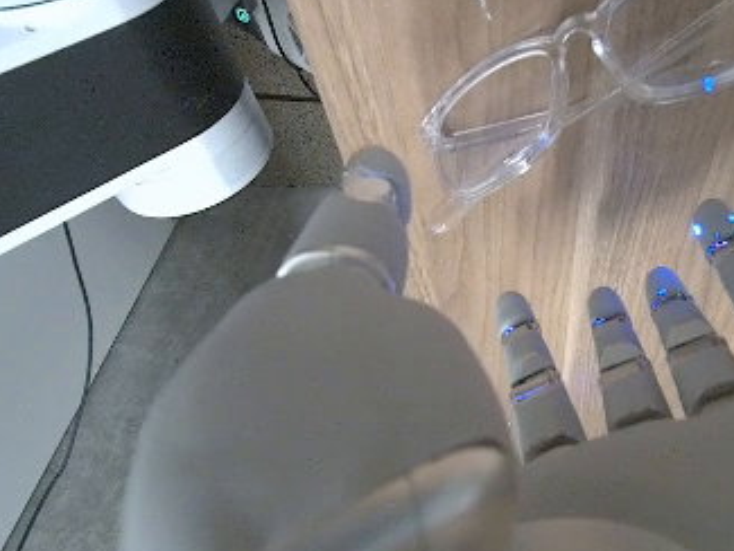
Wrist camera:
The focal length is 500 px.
Depth reading at the spot at pixel 705,111?
[1] 17.0 cm [2] 36.5 cm
[1]

Which is farther from the spot the photo was taken from, the spot at pixel 446,105 or the spot at pixel 91,14?
[1] the spot at pixel 91,14 [2] the spot at pixel 446,105
[1]

How far is the spot at pixel 633,57 from me, looking through this camera?
[1] 4.1 cm [2] 8.3 cm [3] 16.5 cm [4] 2.1 cm
[3]

what depth is the spot at pixel 197,77 at
[1] 47.4 cm [2] 94.3 cm
[1]

Seen from the camera, which is farther off, the spot at pixel 387,53 or the spot at pixel 326,172?
[1] the spot at pixel 387,53 [2] the spot at pixel 326,172
[2]

What's the length of the vector from the spot at pixel 387,53 to the spot at pixel 91,14?
[1] 30.4 cm [2] 44.7 cm [3] 20.7 cm
[1]

